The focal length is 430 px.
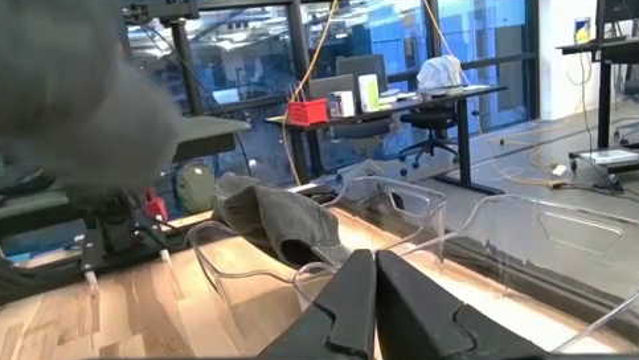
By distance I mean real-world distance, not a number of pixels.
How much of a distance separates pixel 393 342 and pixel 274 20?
12.919 ft

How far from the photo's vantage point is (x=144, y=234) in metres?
0.724

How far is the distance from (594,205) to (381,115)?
1.479 m

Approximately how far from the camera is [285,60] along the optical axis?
12.562 ft

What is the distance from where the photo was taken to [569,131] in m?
4.399

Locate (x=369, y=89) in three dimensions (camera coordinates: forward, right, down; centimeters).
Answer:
(258.8, 30.4, -54.1)

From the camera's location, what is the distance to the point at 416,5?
4.303 m

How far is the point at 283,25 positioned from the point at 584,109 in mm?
3407

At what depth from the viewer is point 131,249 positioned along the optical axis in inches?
27.30

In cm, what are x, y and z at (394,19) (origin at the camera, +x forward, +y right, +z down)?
(422.5, 74.2, -157.1)

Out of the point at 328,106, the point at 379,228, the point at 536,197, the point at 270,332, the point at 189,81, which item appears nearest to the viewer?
the point at 270,332

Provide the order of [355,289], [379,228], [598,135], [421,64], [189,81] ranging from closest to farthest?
1. [355,289]
2. [379,228]
3. [189,81]
4. [598,135]
5. [421,64]

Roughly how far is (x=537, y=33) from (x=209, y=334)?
221.16 inches

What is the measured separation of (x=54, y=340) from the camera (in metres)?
0.503

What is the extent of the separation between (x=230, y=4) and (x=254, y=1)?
0.201m

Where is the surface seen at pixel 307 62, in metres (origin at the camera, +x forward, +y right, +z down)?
(3.846, -0.100, -1.032)

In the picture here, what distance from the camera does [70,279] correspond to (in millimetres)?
656

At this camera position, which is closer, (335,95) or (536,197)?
(335,95)

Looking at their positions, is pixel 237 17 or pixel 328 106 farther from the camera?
pixel 237 17

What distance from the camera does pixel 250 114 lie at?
380.1cm

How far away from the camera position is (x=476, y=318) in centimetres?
6.8

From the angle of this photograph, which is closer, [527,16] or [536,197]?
[536,197]

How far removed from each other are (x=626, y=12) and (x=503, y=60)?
2.191 metres
